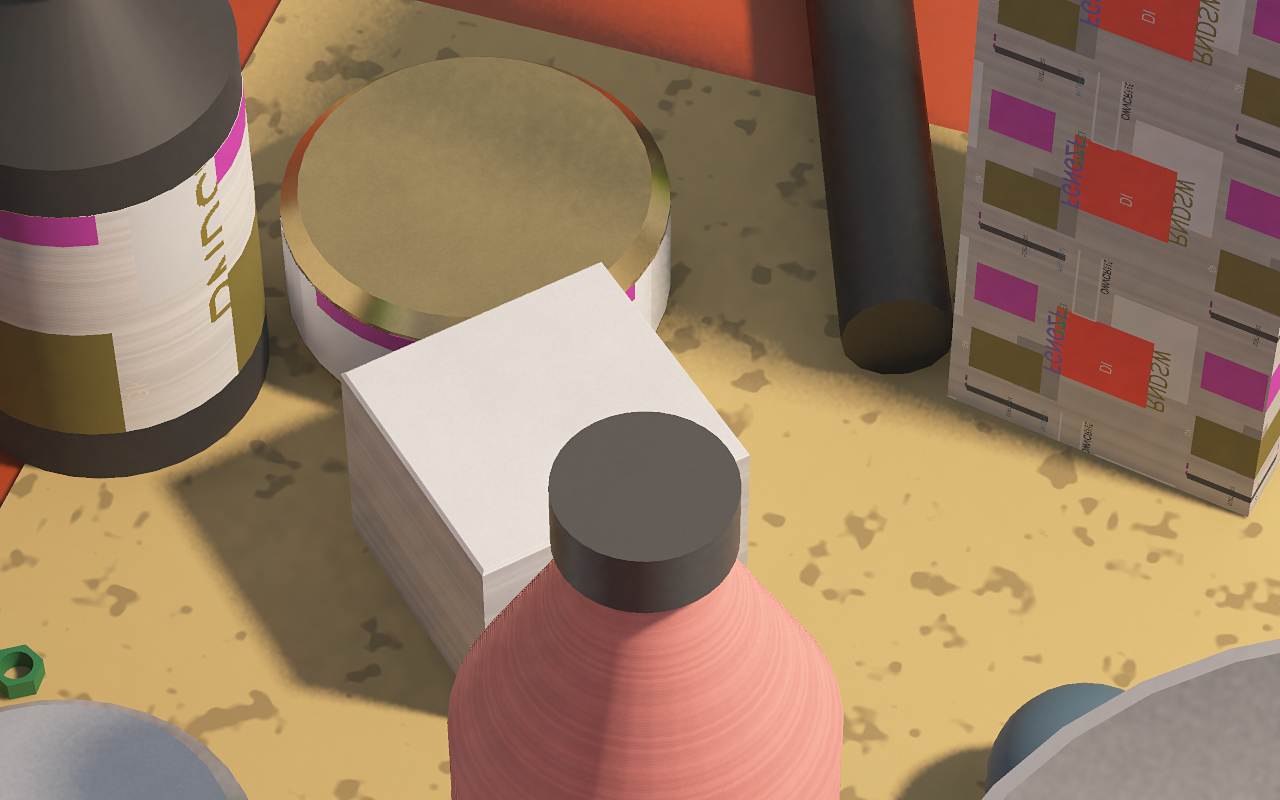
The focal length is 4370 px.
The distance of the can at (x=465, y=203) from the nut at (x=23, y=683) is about 14.2 cm.
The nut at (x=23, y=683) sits 89.8 cm from the camera.
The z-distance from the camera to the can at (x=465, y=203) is 94.3 cm.
